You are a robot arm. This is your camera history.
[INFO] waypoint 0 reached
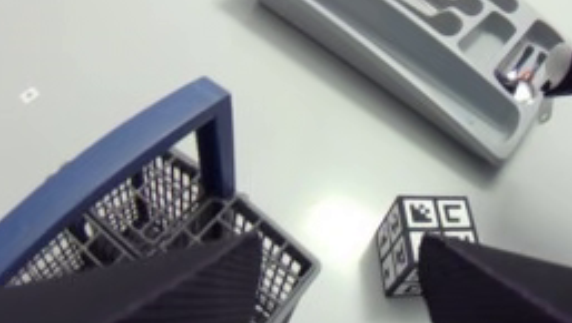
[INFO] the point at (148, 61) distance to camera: 50 centimeters
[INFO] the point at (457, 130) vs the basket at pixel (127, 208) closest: The basket at pixel (127, 208)
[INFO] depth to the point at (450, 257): 9 centimeters
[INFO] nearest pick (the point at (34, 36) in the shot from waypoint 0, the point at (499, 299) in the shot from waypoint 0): The point at (499, 299) in the shot from waypoint 0
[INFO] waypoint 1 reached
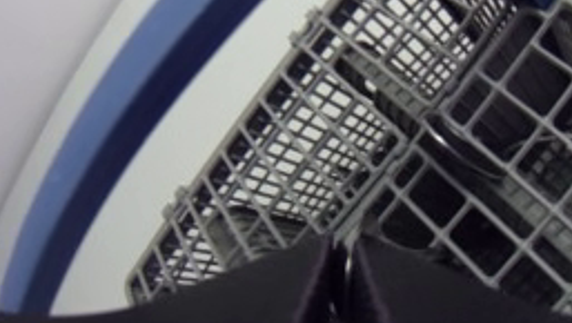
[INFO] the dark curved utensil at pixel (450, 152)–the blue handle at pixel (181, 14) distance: 9 centimeters
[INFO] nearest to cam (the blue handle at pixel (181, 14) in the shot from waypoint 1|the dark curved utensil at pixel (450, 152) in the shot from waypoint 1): The blue handle
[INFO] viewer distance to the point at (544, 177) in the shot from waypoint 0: 49 centimeters
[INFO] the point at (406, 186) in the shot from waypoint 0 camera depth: 46 centimeters
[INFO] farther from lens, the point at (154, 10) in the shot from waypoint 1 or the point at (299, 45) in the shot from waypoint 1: The point at (299, 45) in the shot from waypoint 1
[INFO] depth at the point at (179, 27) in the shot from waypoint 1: 9 centimeters
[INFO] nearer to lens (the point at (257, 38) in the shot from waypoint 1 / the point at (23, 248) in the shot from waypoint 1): The point at (23, 248) in the shot from waypoint 1
